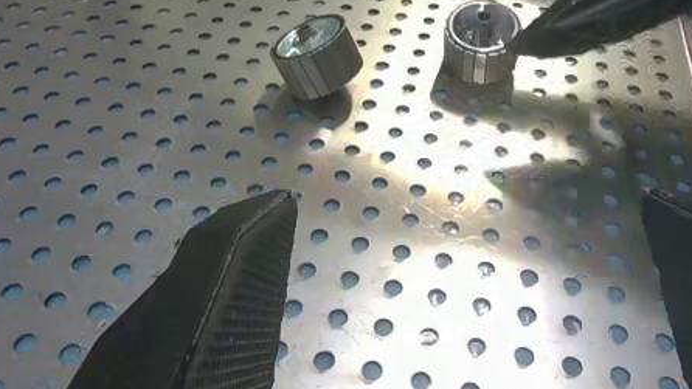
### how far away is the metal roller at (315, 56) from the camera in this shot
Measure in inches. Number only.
9.7

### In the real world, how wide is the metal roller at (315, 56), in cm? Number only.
3.3

